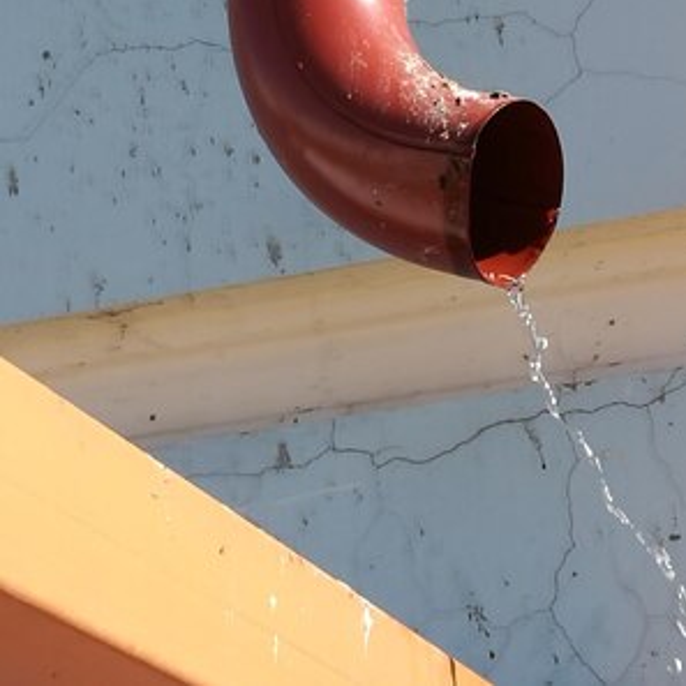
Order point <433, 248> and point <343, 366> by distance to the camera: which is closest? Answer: Point <433, 248>.
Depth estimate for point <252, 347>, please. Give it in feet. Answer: Approximately 10.1 feet.
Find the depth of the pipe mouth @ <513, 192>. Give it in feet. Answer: Approximately 7.4 feet.
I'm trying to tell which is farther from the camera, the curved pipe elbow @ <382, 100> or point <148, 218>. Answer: Point <148, 218>.
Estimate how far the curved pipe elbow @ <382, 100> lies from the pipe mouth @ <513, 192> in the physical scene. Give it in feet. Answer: Approximately 0.3 feet.
